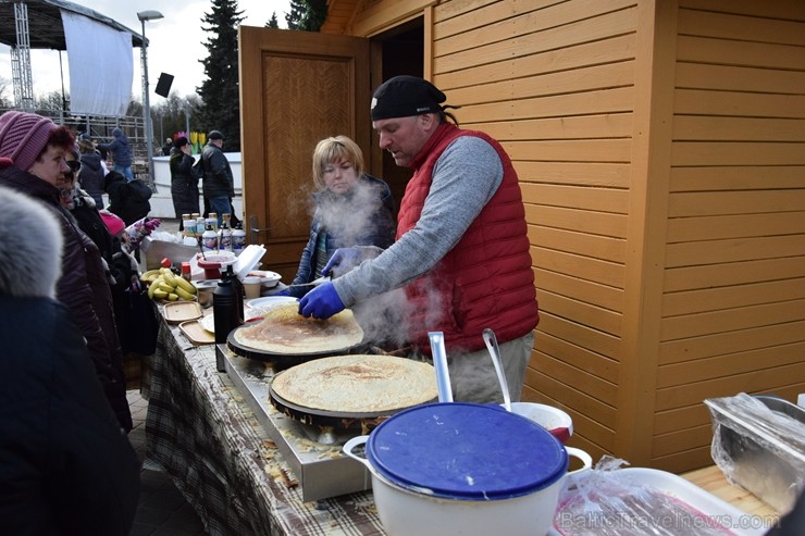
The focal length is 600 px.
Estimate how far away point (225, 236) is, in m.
4.797
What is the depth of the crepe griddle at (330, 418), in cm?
155.2
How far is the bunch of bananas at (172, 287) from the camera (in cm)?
391.8
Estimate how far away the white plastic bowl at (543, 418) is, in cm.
159.7
